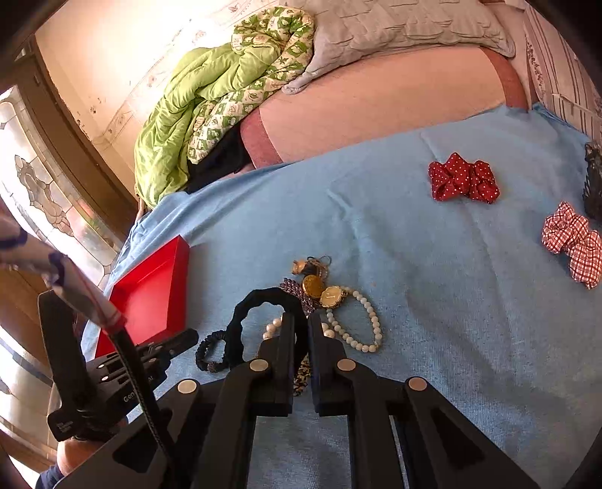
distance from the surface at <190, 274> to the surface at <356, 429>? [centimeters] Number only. 38.8
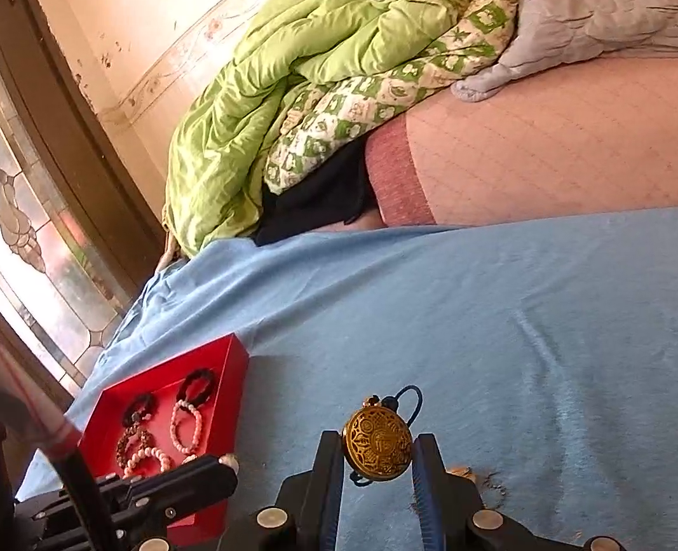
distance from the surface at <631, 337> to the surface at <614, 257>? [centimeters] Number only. 11.6
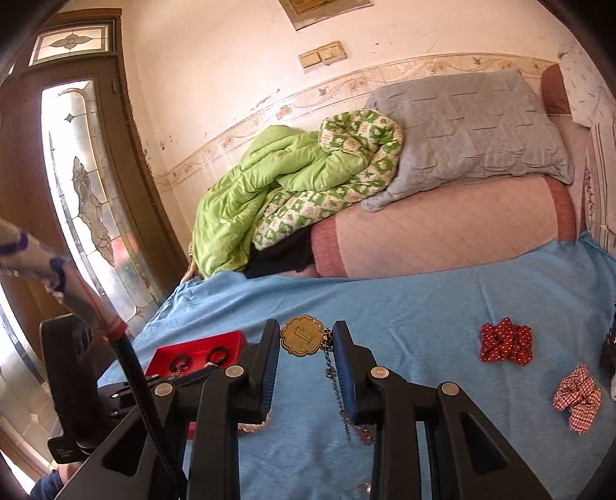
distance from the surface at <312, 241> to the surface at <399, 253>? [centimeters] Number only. 26.3
